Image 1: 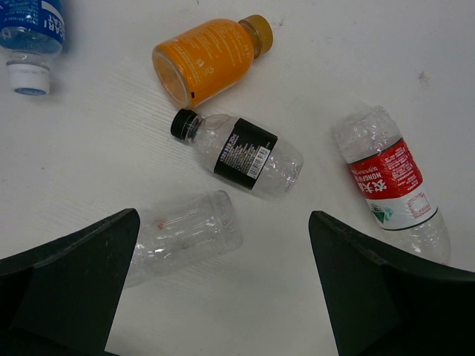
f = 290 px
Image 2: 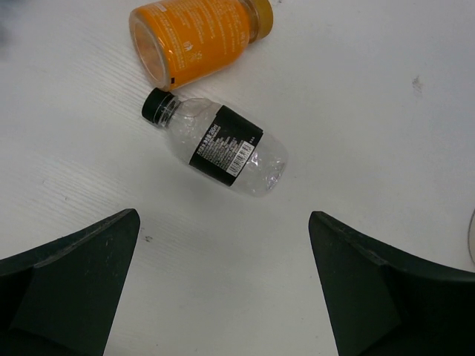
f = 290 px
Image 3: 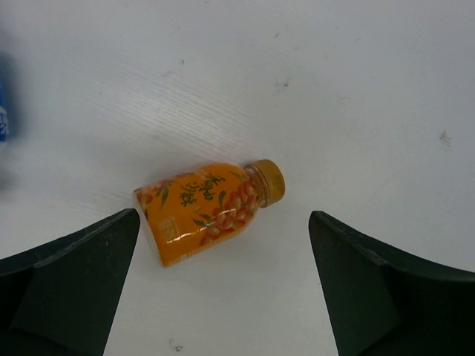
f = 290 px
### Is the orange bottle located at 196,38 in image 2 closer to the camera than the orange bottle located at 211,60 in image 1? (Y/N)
Y

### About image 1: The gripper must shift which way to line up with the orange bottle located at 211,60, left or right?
left

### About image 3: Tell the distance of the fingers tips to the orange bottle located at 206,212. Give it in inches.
2.1

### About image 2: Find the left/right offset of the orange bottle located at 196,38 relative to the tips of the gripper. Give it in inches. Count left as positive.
+0.9

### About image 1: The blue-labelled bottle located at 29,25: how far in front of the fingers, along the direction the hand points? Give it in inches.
6.8

